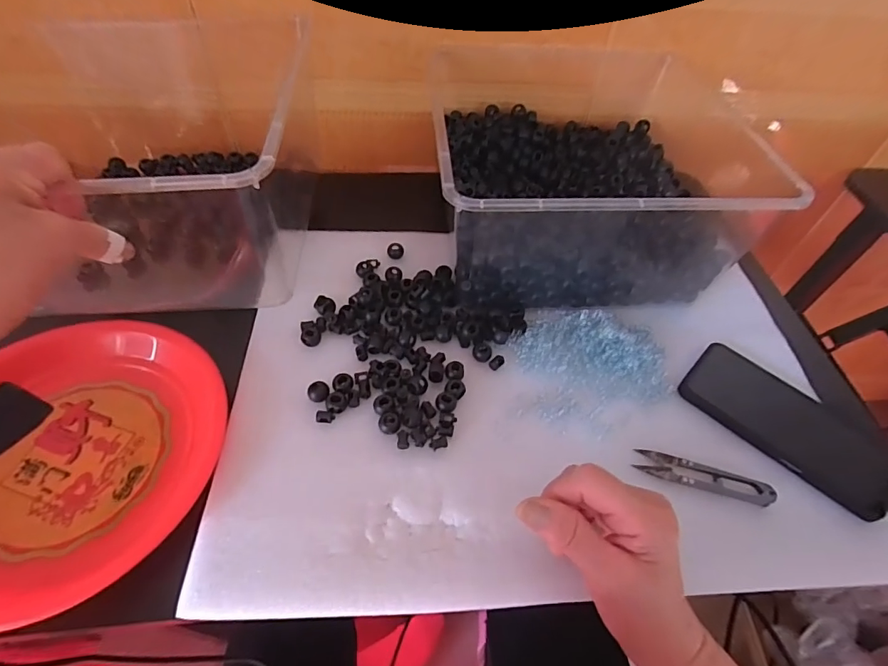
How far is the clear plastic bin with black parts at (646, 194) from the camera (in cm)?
49.4
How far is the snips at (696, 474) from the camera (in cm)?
36.7
